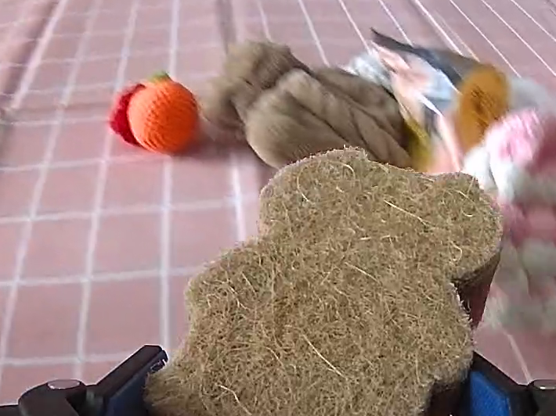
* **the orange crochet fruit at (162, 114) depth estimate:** 33 cm.
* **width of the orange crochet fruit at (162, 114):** 4 cm.
